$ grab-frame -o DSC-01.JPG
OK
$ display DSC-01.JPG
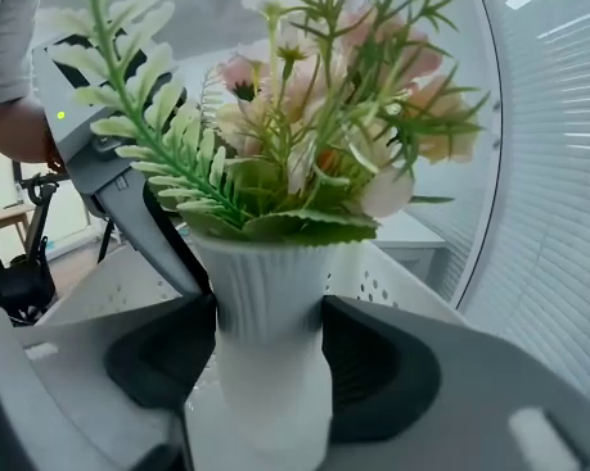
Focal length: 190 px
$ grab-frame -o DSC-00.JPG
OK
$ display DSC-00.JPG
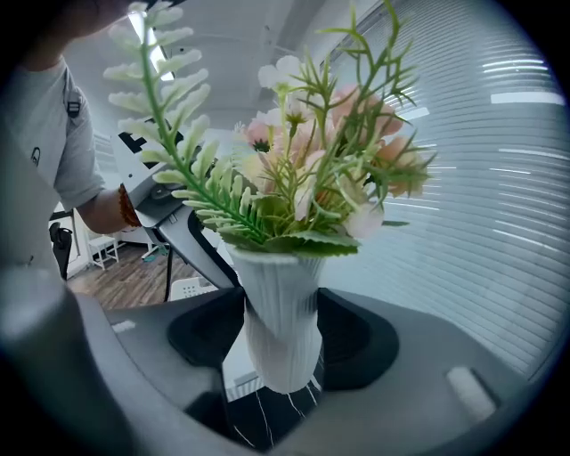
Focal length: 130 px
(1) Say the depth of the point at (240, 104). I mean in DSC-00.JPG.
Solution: approx. 7.3 ft
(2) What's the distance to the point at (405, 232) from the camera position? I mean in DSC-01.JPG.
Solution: approx. 2.1 ft
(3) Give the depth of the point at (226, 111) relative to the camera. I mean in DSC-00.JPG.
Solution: approx. 7.2 ft
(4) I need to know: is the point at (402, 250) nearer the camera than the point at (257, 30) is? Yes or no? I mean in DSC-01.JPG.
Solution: yes
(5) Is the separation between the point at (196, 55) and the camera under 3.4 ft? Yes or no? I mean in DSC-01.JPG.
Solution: no
